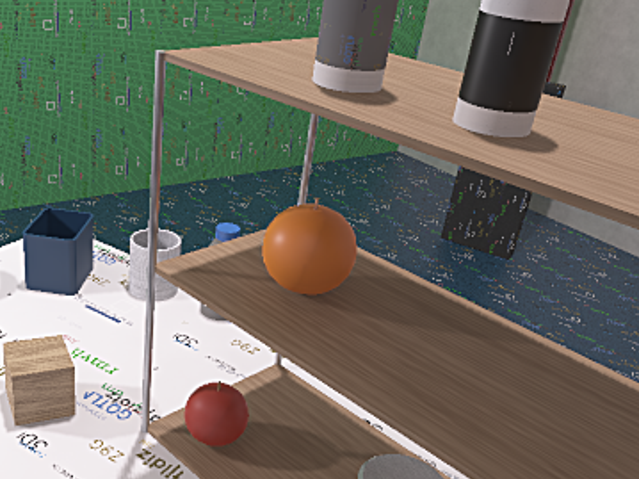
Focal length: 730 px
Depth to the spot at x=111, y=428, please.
Somewhere near 72.3 centimeters.
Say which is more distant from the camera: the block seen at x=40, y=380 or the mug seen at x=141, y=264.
I'd go with the mug.
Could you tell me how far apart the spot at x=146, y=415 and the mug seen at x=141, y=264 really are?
Straight line: 27.6 centimeters.
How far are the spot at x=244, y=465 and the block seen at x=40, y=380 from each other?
About 22.0 centimeters apart.
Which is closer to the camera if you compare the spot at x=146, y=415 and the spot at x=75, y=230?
Should be the spot at x=146, y=415.
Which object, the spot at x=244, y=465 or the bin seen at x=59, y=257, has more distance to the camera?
Probably the bin seen at x=59, y=257.
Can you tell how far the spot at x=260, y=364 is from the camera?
The spot at x=260, y=364 sits about 87.2 centimeters away.
